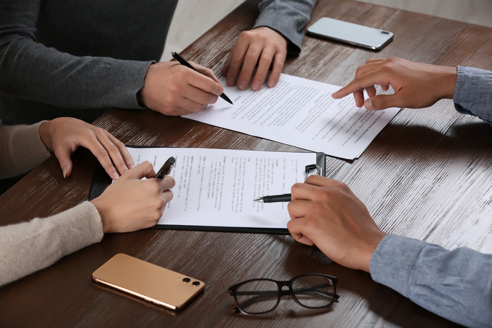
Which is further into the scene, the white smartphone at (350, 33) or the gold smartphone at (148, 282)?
white smartphone
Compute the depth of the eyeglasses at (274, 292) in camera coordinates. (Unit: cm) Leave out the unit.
78.9
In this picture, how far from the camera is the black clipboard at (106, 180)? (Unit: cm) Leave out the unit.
95.0
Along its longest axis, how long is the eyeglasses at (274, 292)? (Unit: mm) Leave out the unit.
122
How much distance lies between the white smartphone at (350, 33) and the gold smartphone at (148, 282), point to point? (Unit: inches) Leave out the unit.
26.2
